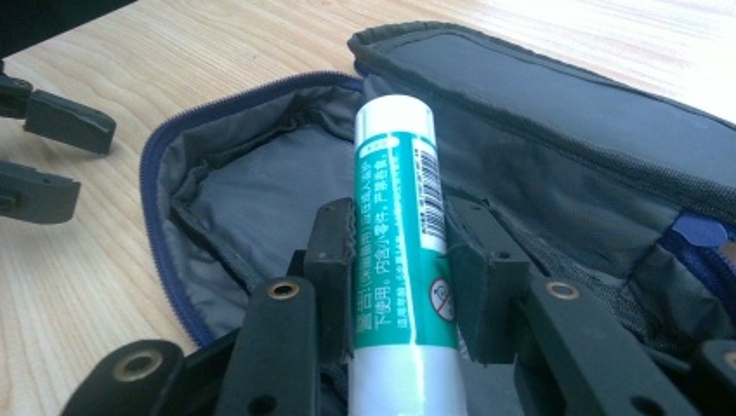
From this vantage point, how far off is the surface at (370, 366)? About 3 inches from the camera.
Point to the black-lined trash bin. I can't find the black-lined trash bin in this picture.
